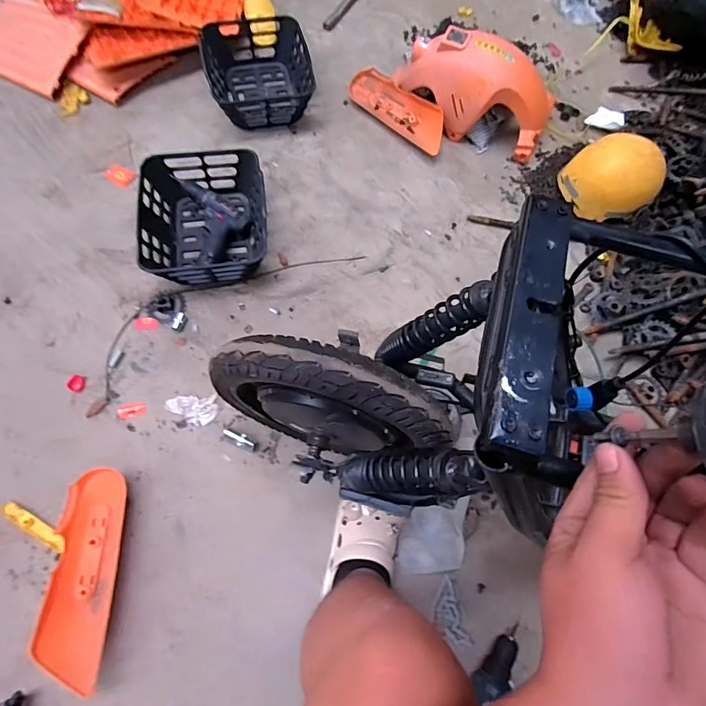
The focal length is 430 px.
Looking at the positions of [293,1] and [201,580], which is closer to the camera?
[201,580]

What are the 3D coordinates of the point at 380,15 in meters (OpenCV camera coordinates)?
(0.096, -1.175, 1.486)

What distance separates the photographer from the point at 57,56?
1.23m

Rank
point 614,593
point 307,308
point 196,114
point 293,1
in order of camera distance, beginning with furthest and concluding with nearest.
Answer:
point 293,1, point 196,114, point 307,308, point 614,593

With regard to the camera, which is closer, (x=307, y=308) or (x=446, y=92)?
(x=307, y=308)

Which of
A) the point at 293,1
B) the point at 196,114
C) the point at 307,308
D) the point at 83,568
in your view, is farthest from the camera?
the point at 293,1

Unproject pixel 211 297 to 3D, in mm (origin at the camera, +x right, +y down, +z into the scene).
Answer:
(-328, -128, 985)

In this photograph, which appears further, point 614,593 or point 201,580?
point 201,580

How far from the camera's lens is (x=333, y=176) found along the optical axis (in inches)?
45.50

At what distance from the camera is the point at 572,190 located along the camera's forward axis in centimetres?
111.6

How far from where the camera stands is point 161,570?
75.0cm

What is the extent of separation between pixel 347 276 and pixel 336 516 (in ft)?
1.79

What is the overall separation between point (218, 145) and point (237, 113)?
10.1 cm

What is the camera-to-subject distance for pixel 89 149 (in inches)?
45.90

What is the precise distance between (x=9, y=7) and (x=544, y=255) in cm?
186.2

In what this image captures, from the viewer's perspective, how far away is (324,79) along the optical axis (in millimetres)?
1324

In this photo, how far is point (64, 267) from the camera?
100.7 centimetres

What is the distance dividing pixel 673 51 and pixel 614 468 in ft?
5.91

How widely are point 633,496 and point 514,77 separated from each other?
120.2cm

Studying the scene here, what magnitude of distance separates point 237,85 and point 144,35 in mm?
299

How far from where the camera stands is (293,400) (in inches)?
24.22

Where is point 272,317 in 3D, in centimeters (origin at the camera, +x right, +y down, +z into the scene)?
(-18.3, -8.2, 97.2)

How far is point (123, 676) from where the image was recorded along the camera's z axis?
0.68m
